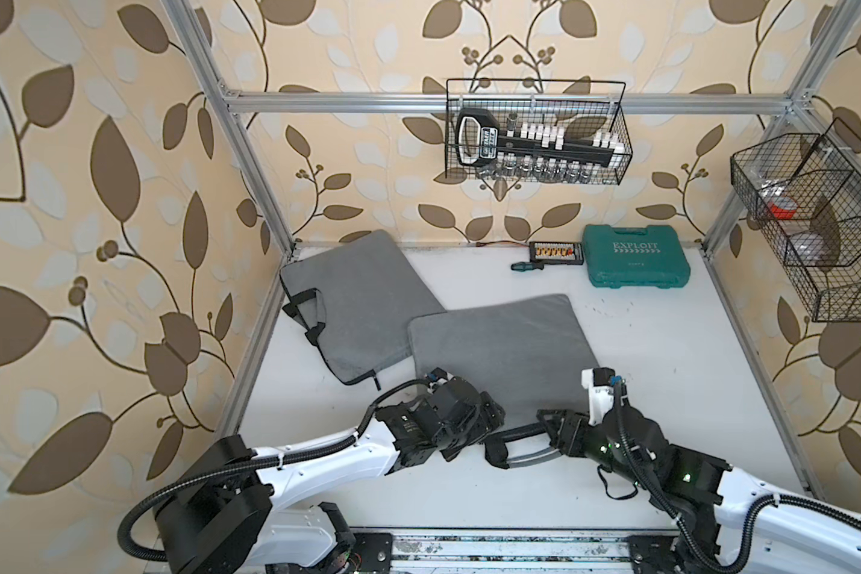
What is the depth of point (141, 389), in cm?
75.1
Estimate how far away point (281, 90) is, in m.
0.938
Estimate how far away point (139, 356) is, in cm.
73.7
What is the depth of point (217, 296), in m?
0.964
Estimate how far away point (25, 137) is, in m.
0.548
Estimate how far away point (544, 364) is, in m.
0.952
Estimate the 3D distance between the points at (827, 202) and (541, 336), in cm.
59.4
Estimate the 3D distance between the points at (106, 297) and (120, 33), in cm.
42.0
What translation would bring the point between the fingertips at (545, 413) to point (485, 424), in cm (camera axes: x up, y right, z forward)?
-0.7, -10.8, -4.2
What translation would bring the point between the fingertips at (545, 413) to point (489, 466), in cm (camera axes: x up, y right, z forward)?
-12.1, -9.6, 6.8
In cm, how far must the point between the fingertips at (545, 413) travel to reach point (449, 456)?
18.2
